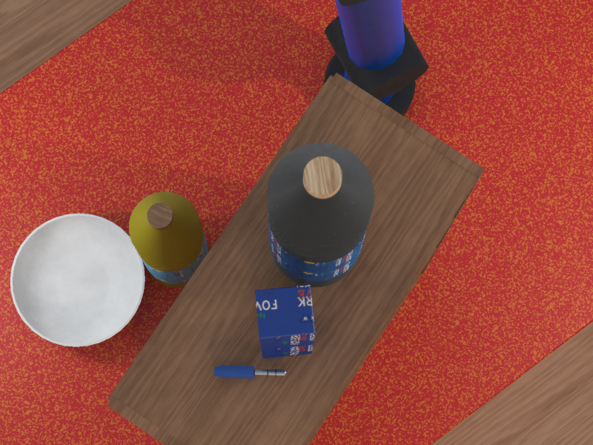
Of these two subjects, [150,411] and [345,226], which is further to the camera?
[150,411]

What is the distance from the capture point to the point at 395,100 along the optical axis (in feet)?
7.19

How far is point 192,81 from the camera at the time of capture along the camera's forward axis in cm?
222.9

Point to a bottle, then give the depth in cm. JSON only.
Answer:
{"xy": [168, 237], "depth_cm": 191.3}

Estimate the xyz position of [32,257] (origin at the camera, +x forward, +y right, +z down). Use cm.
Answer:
(216.0, -35.6, 4.8)

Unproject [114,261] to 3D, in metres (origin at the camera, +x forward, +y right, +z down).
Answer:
(2.176, -0.248, 0.053)

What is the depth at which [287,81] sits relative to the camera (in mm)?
2230

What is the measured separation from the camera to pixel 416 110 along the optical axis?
7.297ft

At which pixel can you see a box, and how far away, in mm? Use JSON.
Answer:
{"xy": [285, 321], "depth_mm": 1333}

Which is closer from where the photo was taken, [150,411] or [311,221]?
[311,221]

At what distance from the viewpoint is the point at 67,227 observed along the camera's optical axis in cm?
216.2

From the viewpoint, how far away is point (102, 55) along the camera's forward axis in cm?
223.5

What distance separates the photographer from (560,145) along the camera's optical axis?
2217 millimetres

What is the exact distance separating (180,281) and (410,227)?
2.127 ft

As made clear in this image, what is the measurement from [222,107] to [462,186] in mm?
741

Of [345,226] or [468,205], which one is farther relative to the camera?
[468,205]

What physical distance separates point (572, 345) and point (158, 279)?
36.94 inches

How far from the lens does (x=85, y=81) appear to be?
7.310 ft

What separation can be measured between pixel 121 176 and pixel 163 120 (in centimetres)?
9.7
